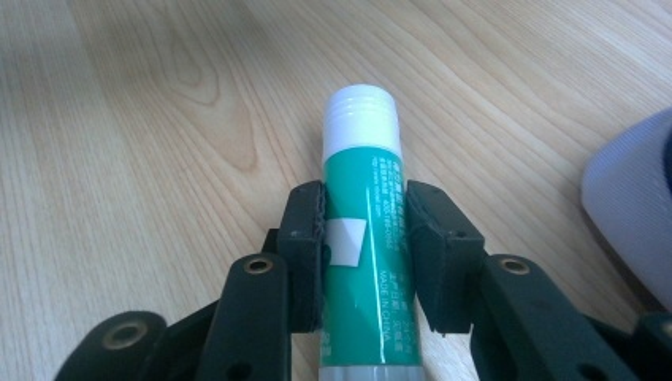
Input: depth of the spot at x=351, y=330
Measure in mm.
Output: 71
Input: what depth is the spot at x=344, y=154 at
Measure in mm.
Output: 95
Input: Looking at this photo, what's the depth of the spot at x=347, y=129? Measure in mm.
Output: 98
Input: For this image, determine the depth of the spot at x=385, y=213. Measure in mm.
Output: 85
Input: The spot at x=30, y=24 or the spot at x=170, y=313: which one is farther away from the camera?
Output: spot at x=30, y=24
Input: Guess how far the spot at x=29, y=34 is from the lens. Measure in mm.
Output: 154
Input: Distance of the spot at x=385, y=213 relative to the spot at x=344, y=154? Measure in mm.
Output: 21
